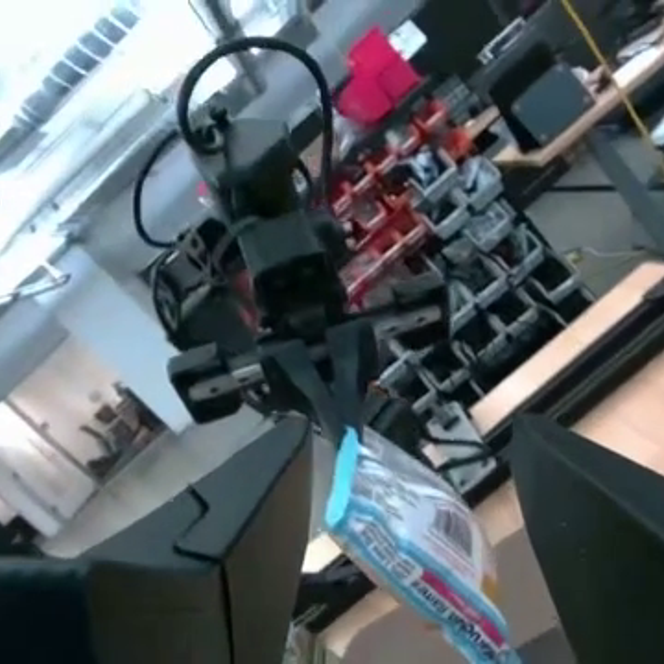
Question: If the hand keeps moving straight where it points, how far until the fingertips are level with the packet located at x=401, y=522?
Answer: about 5.5 inches

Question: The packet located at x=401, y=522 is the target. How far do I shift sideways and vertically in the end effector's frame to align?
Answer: 0.5 inches right, 5.0 inches down

